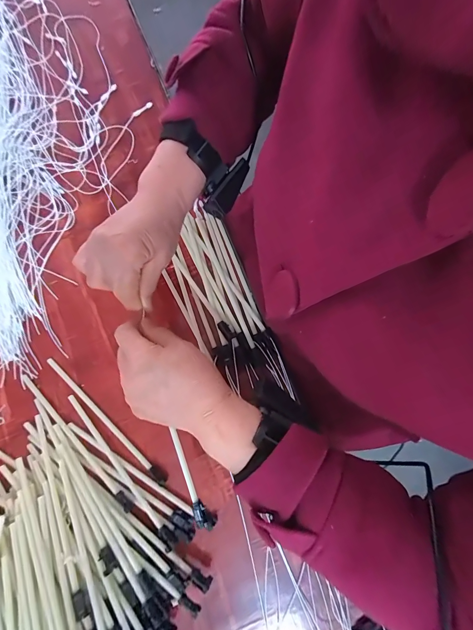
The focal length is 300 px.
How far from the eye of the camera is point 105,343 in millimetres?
371

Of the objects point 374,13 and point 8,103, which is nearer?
point 374,13

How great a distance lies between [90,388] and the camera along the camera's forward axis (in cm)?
36.1

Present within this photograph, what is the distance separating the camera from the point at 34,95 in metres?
0.411

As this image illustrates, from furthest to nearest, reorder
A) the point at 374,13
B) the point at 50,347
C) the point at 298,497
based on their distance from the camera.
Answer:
the point at 50,347, the point at 298,497, the point at 374,13

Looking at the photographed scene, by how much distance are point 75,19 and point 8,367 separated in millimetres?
508

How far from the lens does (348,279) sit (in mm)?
182

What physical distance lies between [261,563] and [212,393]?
0.223 m

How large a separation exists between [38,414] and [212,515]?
23.0 centimetres

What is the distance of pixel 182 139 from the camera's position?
0.972 ft

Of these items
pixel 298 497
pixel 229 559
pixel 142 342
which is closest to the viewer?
pixel 298 497

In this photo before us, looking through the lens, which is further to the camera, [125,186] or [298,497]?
[125,186]

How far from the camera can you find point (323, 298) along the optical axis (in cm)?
20.1

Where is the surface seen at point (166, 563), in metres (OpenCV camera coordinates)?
(-0.072, 0.257, 0.310)

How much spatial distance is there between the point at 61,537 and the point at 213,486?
0.519 feet

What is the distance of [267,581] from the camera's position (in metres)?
0.322

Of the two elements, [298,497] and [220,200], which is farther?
[220,200]

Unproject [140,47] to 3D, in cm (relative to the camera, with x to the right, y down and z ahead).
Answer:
(-14.1, -39.3, 44.2)

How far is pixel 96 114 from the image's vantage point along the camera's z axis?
41.7cm

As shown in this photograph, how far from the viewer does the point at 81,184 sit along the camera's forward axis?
402 mm

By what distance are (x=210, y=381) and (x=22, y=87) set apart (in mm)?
488

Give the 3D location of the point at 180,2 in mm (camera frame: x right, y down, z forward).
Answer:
(-248, -1392, 1338)

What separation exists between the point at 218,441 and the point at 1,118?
50.0 cm
